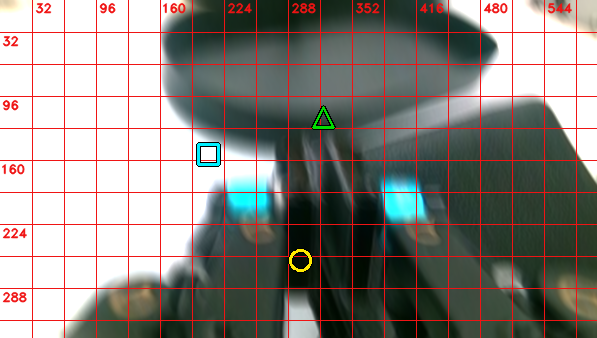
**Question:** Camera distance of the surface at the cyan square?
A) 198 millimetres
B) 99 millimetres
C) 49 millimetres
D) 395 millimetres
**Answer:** A)

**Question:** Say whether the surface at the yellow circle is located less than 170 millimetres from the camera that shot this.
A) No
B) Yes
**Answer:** B)

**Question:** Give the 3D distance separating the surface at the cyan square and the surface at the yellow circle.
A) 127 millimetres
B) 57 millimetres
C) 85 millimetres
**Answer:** A)

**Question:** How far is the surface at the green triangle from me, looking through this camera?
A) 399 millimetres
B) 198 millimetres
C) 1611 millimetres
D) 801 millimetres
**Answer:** B)

